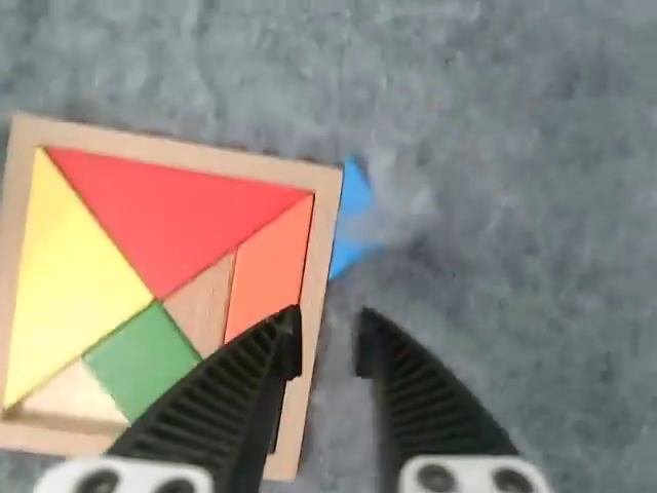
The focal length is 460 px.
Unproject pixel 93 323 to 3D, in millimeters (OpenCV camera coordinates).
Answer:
(-85, 31, 174)

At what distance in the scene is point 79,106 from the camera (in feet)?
0.590

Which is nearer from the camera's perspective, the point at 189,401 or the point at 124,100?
the point at 189,401

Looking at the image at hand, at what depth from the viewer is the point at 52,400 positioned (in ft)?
0.591

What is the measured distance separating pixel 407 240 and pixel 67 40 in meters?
0.153

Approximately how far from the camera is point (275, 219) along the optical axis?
6.93 inches

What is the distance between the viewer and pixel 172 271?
17.5 cm

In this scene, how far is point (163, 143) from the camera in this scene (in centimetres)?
17.4

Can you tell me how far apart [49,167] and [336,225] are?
0.108 m

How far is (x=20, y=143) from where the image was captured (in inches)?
6.75

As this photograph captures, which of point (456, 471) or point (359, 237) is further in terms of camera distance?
point (359, 237)

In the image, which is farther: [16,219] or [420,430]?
[16,219]

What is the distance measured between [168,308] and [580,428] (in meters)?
0.173

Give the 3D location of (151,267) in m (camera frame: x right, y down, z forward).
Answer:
(-0.064, 0.010, 0.174)

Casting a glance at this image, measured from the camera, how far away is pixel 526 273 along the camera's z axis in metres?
0.190

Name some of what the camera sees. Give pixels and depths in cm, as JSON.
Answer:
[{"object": "square wooden tray", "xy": [175, 155], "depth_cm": 17.4}]

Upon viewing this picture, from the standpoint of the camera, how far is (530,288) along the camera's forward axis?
0.624 feet

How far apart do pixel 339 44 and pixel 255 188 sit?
0.066 metres
